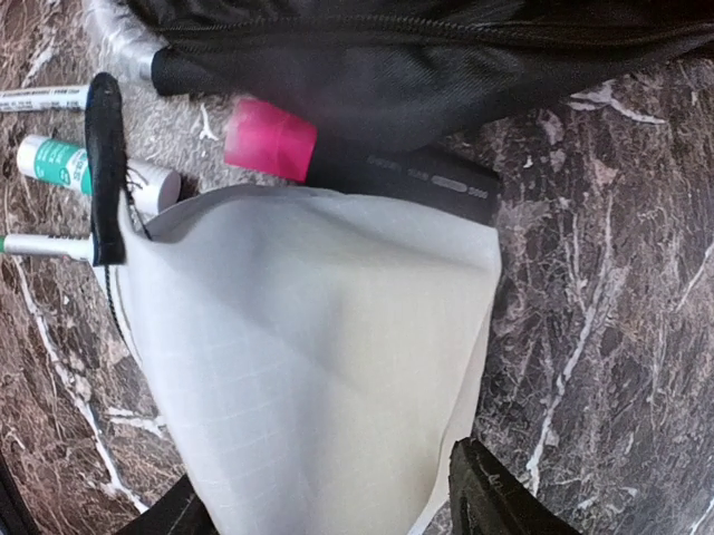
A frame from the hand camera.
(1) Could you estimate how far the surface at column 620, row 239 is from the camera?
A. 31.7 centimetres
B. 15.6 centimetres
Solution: B
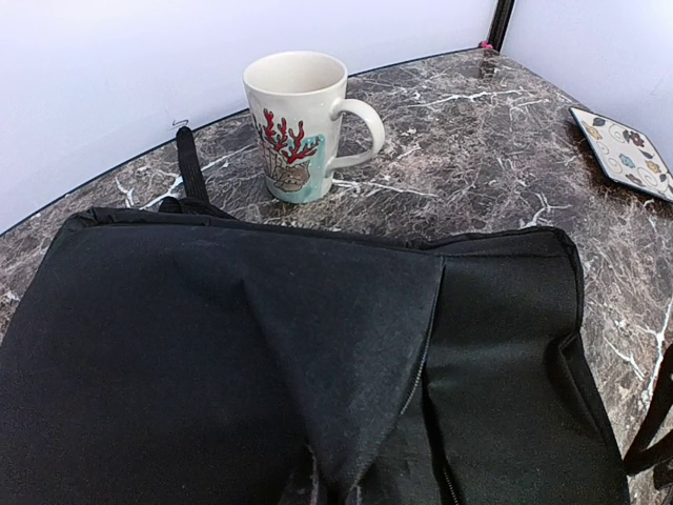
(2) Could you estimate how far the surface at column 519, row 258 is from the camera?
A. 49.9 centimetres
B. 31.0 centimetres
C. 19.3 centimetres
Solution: C
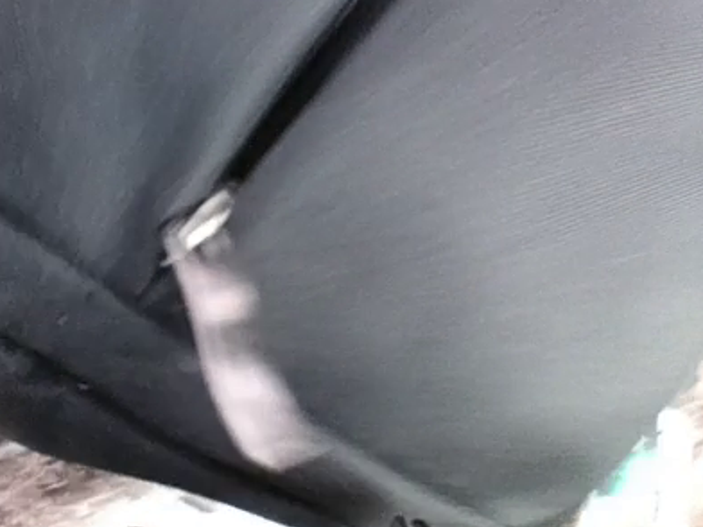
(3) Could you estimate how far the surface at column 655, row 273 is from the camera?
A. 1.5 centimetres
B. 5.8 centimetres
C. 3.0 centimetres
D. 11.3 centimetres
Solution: D
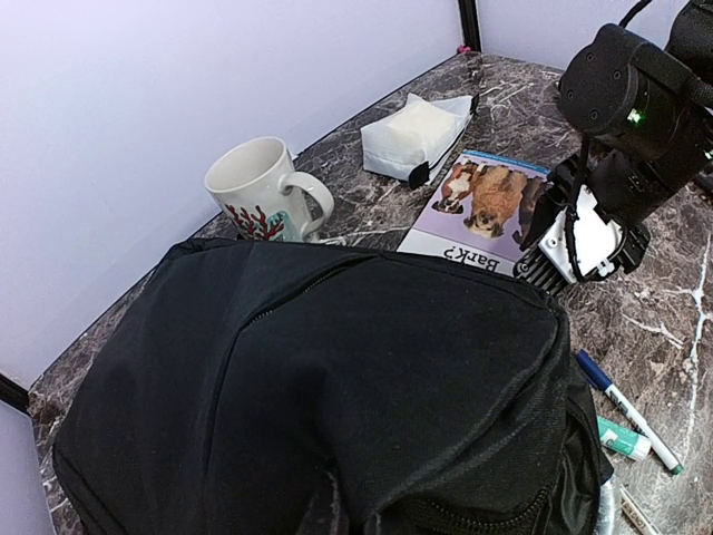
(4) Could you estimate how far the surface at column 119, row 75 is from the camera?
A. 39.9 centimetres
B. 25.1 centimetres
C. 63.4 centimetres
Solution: A
